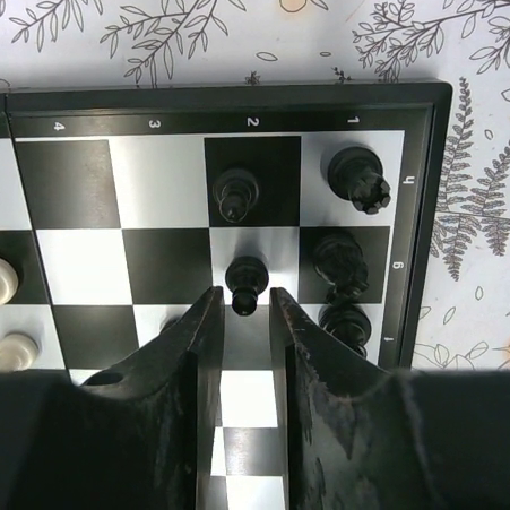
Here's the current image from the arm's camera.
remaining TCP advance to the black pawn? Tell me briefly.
Approximately 0.7 centimeters.

